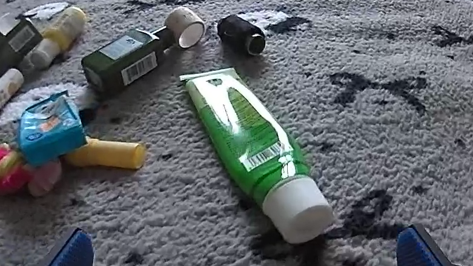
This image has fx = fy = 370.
If you rotated the image a full 360 degrees, which side of the small black cylinder near (237, 33) would the blue packet near (52, 129) be on, right or left? left
If the arm picks up objects in order from the left of the image to the right, which does it grab first, the green tube near (260, 156) or the blue packet near (52, 129)? the blue packet
If the arm drove the camera straight at either of the small black cylinder near (237, 33) or the green tube near (260, 156) at the same speed, which would leave more time to stop before impact? the small black cylinder
For the green tube near (260, 156) and the small black cylinder near (237, 33) to be equally far from the camera by moving only the green tube near (260, 156), should the green tube near (260, 156) go toward the camera or away from the camera? away from the camera
